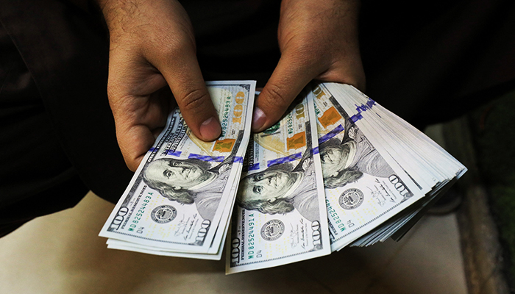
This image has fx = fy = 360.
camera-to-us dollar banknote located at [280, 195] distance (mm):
217
